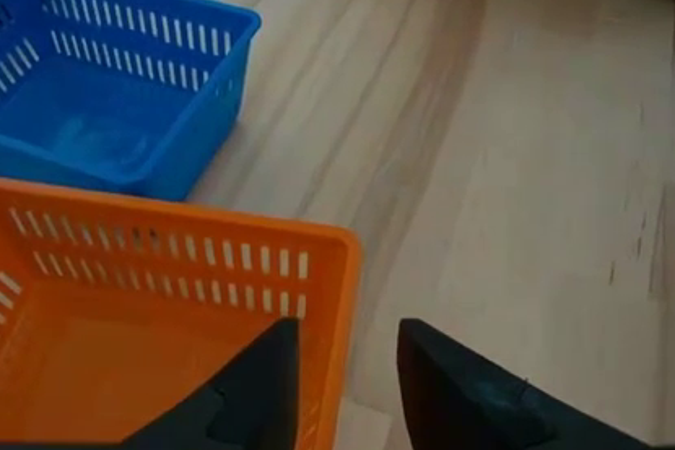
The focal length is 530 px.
Would the centre of the photo get closer to the blue basket at [62, 73] if the blue basket at [62, 73] were nudged slightly leftward? No
Does the right half of the photo contain less or more of the blue basket at [62, 73] than the left half? Less
Would the centre of the photo get closer to the orange basket at [65, 304] if the orange basket at [65, 304] were nudged slightly leftward? No
